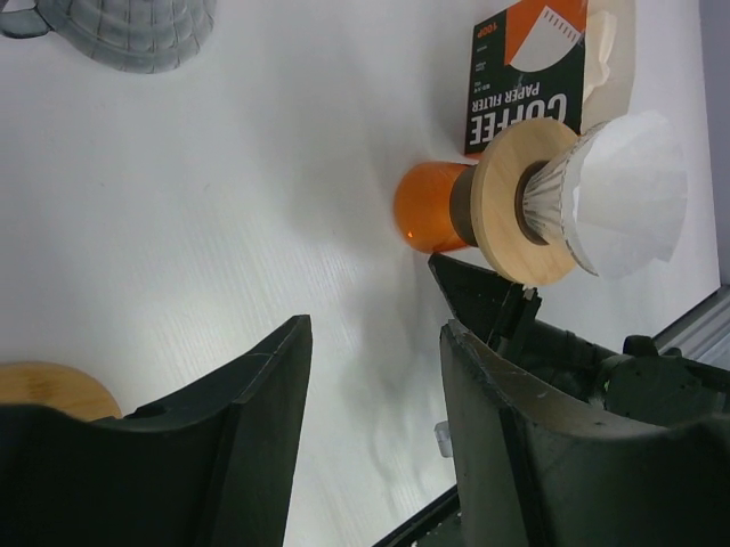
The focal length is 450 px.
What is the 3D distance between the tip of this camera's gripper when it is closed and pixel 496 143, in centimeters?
18.8

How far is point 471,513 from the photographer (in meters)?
0.10

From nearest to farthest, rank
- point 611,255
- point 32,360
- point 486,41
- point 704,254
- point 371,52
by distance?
point 611,255 < point 32,360 < point 371,52 < point 486,41 < point 704,254

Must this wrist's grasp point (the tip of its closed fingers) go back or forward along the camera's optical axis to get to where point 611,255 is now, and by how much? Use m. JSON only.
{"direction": "forward", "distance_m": 0.097}

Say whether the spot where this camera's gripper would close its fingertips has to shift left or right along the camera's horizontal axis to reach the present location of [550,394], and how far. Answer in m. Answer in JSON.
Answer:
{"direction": "right", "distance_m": 0.034}

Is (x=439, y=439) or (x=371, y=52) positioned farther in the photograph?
(x=371, y=52)

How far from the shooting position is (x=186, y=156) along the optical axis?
332 millimetres

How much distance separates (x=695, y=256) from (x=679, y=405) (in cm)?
54.4

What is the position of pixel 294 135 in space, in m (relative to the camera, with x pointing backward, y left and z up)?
(-0.371, 0.063, 0.116)

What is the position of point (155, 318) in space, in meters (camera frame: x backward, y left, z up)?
(-0.333, 0.162, -0.033)

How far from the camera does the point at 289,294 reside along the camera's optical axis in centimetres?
38.2

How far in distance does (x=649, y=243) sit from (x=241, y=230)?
0.928ft

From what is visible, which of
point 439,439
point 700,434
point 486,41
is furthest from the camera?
point 486,41

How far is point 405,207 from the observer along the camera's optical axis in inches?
16.04

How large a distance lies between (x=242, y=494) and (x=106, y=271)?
0.29m

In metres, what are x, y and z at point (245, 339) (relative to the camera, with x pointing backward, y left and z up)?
(-0.368, 0.103, -0.053)

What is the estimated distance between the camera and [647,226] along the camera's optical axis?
243mm

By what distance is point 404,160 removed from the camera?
1.391 feet

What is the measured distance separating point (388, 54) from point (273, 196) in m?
0.17

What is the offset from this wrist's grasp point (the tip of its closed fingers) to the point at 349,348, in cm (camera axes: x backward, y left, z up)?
(-26.6, 2.1, -5.0)

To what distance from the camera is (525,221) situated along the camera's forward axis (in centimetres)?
29.1

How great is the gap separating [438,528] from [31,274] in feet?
1.50

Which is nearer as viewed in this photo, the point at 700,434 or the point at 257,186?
the point at 700,434

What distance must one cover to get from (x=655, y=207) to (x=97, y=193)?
1.156ft

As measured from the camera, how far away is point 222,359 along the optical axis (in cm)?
36.0

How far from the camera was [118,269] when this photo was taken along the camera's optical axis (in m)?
0.32

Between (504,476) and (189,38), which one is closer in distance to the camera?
(504,476)
